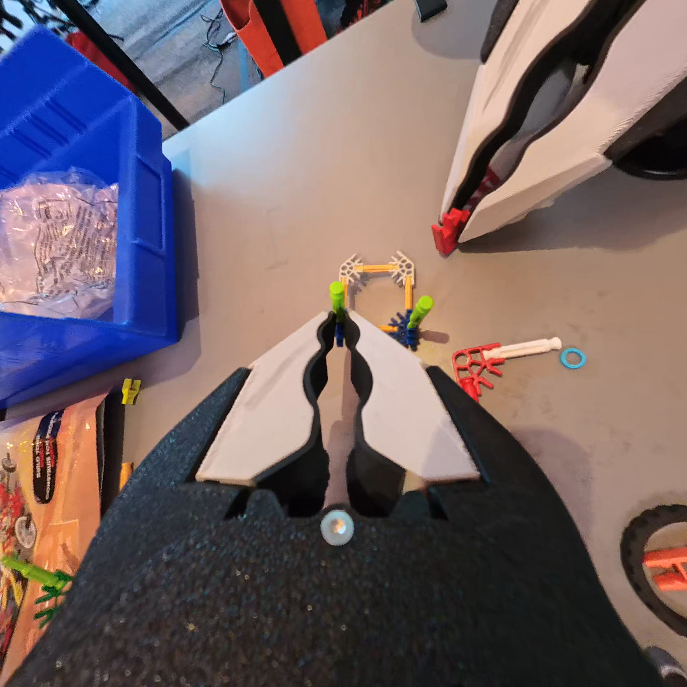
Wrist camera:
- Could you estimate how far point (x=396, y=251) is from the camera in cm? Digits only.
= 18
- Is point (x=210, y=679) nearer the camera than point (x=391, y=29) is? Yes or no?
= Yes
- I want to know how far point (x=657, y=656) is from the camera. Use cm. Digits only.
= 10
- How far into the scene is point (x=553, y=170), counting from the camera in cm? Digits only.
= 11
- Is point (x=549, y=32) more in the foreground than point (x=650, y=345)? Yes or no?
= Yes
